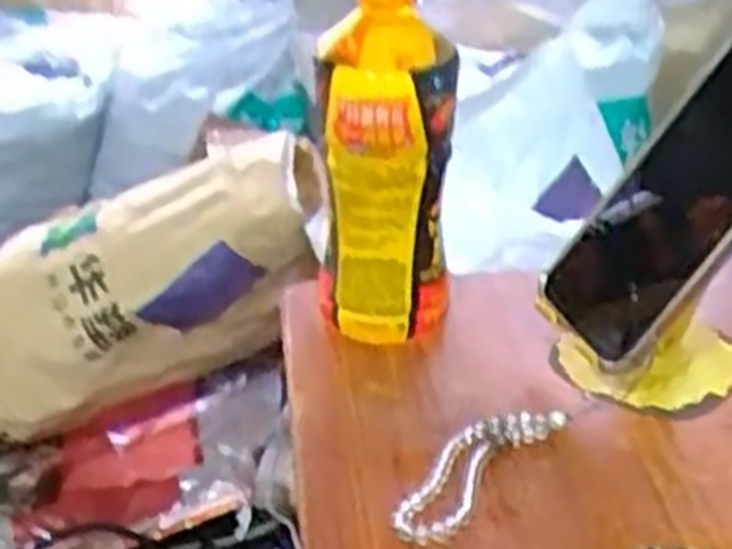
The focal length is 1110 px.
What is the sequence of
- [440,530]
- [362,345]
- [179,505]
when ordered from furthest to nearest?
1. [179,505]
2. [362,345]
3. [440,530]

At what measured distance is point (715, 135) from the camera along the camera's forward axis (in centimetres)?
58.5

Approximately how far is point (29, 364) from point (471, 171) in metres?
0.419

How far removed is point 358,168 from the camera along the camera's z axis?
21.27 inches

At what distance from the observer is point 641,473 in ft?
1.635

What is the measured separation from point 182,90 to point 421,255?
782 millimetres

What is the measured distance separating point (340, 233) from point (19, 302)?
40.4 cm

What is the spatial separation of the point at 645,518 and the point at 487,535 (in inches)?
2.78

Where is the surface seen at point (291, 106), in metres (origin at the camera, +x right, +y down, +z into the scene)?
(-0.086, -0.195, 1.309)

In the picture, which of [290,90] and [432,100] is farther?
[290,90]

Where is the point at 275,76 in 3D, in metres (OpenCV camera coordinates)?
(-0.105, -0.231, 1.316)

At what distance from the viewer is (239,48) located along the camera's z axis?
1297 millimetres

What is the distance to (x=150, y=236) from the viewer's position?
83.2 centimetres

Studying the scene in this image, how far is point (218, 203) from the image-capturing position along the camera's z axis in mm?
815

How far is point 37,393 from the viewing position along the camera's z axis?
2.869 ft

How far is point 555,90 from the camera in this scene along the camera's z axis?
3.517 feet

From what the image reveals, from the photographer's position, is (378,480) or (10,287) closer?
(378,480)

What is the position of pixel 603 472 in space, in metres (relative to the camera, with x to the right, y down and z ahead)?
(0.107, 0.089, 0.499)

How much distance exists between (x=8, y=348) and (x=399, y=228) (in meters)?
0.443

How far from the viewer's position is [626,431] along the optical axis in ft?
1.706

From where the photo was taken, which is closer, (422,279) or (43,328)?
(422,279)

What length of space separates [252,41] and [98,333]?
0.554 metres

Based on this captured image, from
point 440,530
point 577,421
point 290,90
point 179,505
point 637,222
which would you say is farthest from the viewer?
point 290,90
